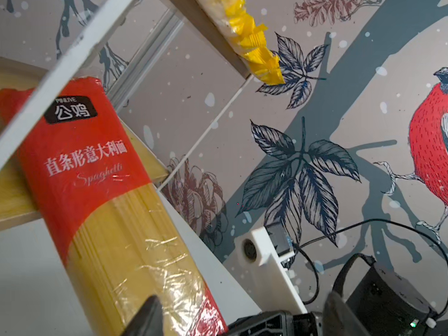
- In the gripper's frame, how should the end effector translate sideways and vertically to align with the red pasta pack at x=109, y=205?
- left 94 mm / down 57 mm
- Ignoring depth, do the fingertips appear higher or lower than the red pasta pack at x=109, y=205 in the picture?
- lower
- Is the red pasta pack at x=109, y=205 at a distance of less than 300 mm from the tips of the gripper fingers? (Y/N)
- Y
